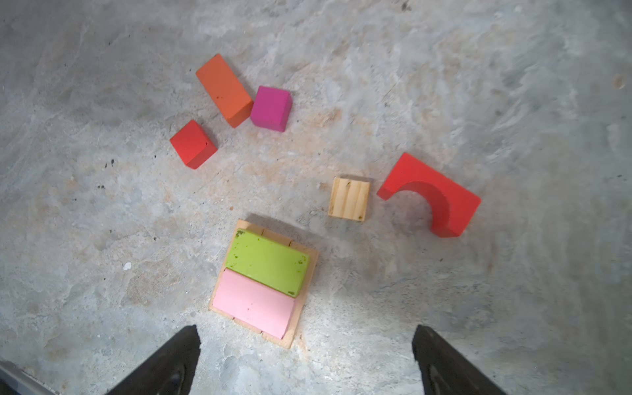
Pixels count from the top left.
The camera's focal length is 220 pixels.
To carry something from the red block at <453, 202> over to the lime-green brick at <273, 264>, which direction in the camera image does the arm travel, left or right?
left

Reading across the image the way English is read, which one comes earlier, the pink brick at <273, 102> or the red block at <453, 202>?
the pink brick

